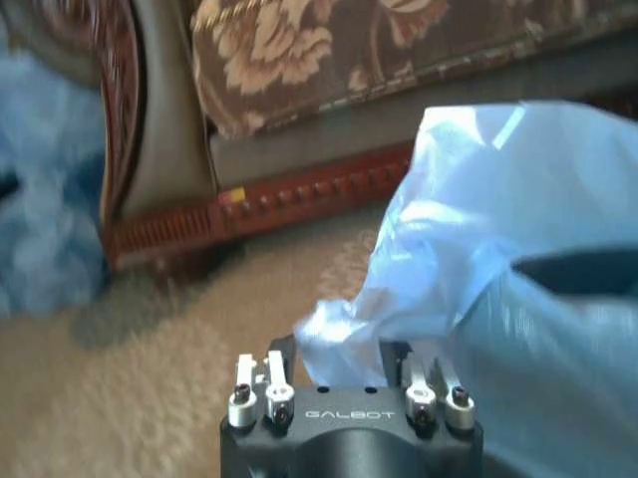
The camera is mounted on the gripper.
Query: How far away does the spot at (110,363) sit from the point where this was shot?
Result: 619 mm
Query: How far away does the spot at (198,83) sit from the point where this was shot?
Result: 580 mm
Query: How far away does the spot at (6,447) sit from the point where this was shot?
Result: 515 mm
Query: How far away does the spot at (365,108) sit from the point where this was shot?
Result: 674 mm
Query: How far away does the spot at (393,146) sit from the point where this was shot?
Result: 704 mm
